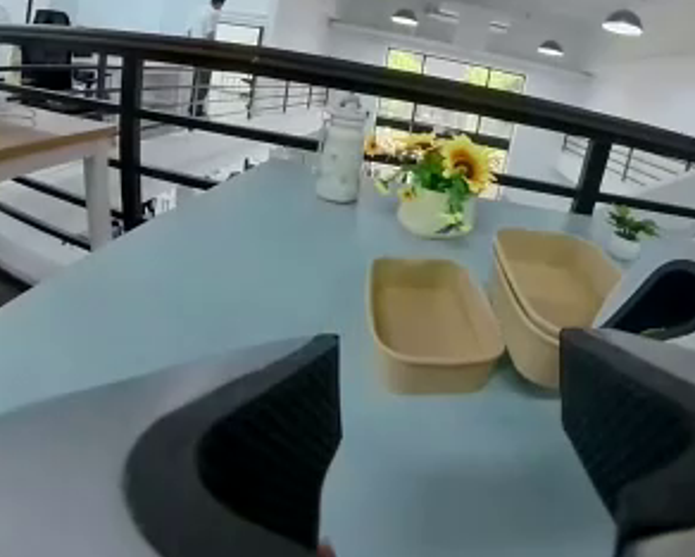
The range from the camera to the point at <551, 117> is 71.9 cm.
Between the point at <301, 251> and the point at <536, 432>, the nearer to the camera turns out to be the point at <536, 432>.
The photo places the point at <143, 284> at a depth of 38.6 cm.
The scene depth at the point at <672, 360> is 5.8 cm.
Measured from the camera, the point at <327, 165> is 62.2 cm away.
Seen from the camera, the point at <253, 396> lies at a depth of 7.1 cm.
